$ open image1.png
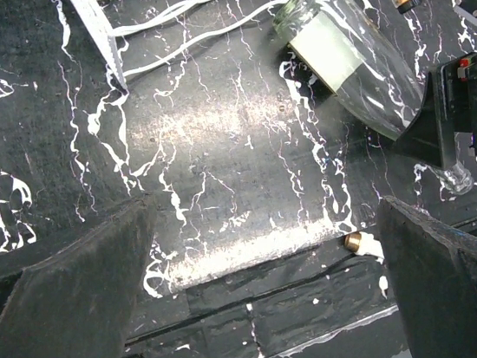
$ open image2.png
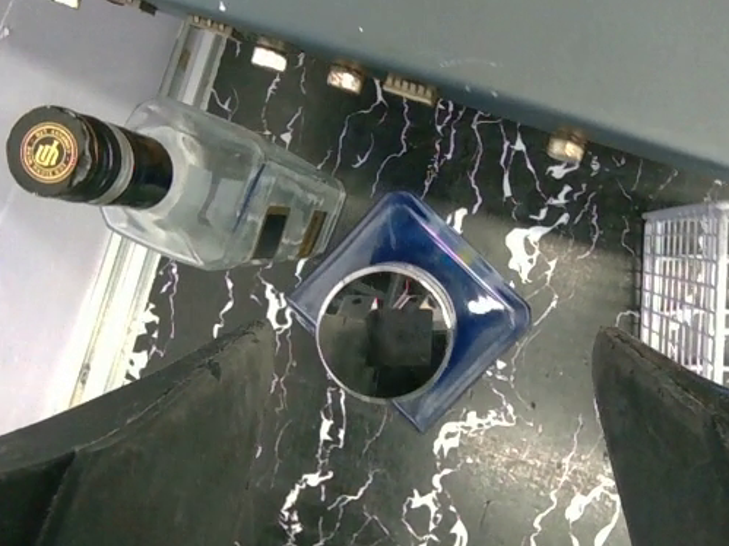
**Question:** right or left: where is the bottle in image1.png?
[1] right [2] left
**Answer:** 1

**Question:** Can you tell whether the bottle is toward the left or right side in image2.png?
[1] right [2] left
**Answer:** 2

